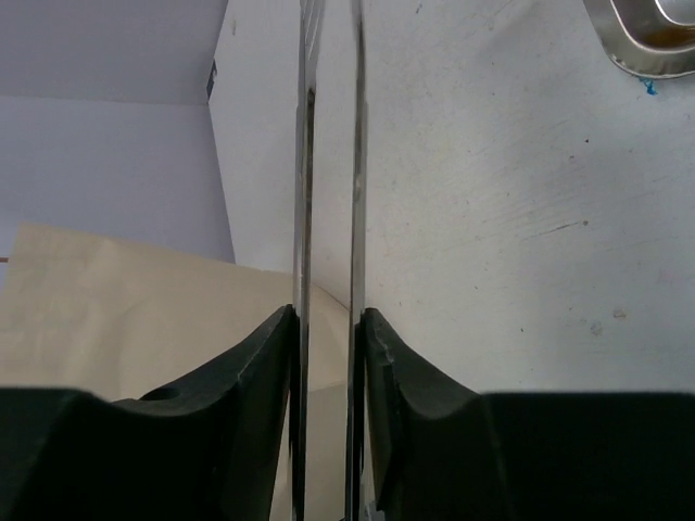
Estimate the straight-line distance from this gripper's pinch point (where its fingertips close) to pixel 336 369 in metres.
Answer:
0.202

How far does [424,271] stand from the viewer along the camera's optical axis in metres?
0.342

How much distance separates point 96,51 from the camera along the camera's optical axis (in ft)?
2.511

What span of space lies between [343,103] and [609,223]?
0.287 m

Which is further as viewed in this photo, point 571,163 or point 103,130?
point 103,130

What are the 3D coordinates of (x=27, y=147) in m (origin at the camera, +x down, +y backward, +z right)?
(-0.235, -0.824, -0.628)

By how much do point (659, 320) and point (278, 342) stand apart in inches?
7.10

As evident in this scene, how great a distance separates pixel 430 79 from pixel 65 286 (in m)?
0.324

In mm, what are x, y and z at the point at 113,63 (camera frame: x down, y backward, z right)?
(-389, -803, -448)

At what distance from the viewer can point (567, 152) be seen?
0.220 meters

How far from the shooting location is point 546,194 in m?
0.234

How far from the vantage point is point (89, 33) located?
721 millimetres

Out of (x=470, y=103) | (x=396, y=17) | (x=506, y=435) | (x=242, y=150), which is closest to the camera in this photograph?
(x=506, y=435)

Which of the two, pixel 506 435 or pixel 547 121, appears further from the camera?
pixel 547 121

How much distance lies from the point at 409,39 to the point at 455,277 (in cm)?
18.2

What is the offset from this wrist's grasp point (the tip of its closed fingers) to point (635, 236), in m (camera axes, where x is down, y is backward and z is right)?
(-0.031, -0.047, 0.141)

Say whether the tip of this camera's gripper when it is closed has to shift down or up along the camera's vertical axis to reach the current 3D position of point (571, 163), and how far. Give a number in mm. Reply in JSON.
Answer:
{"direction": "up", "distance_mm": 70}

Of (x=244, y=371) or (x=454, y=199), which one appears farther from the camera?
(x=454, y=199)

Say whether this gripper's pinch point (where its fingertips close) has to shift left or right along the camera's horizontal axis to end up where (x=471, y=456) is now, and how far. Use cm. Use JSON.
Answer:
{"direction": "right", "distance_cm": 1.6}

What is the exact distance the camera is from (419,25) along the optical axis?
0.307 metres

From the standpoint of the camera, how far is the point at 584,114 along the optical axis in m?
0.210

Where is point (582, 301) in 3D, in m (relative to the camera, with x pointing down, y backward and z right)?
(0.018, -0.224, 0.124)

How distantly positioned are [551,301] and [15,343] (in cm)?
36.3

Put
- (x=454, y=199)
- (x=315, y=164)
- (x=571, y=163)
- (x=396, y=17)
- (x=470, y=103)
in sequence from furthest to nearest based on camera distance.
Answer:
(x=315, y=164)
(x=396, y=17)
(x=454, y=199)
(x=470, y=103)
(x=571, y=163)

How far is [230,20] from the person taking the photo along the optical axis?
712mm

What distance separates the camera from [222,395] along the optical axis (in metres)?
0.072

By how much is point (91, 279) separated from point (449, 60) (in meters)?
0.322
